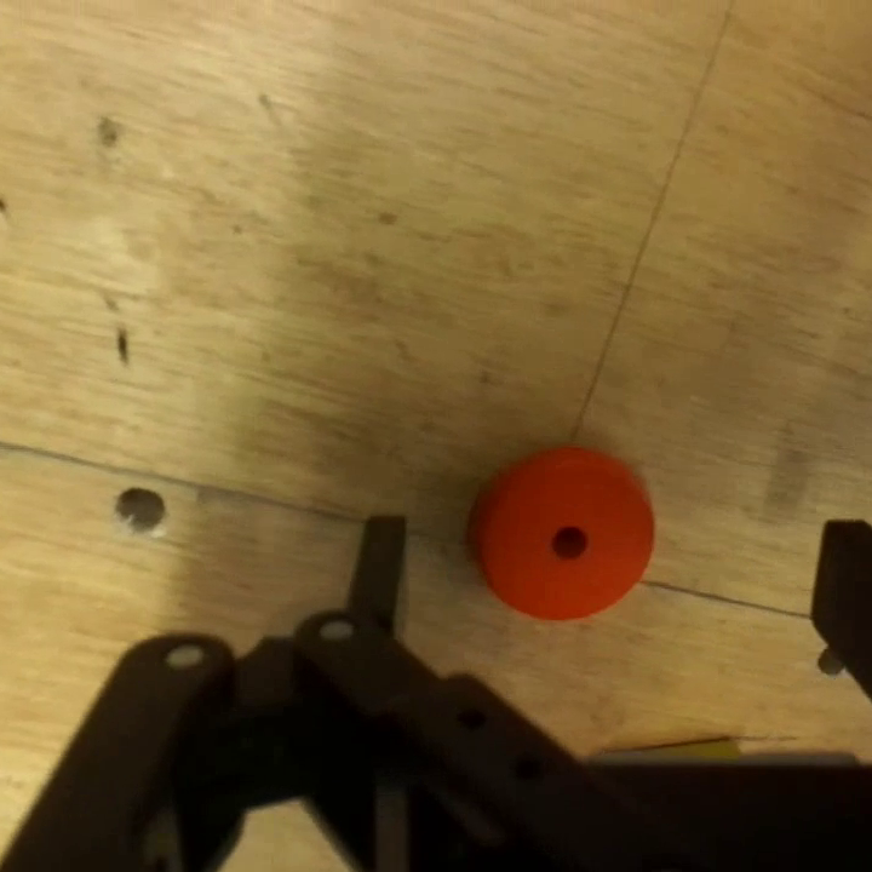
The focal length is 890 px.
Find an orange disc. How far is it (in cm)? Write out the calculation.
Location: (563, 510)
Edges: (485, 579), (642, 489)
Size in pixels = √((642 − 485)² + (579 − 489)²) = 181 px
Actual size ≈ 3.2 cm
Distance = focal length × actual size ÷ size in pixels = 890 × 3.2 ÷ 181 = 15.7 cm
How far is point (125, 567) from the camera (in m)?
0.174
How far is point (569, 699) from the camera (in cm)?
19.7
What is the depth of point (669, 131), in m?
0.154
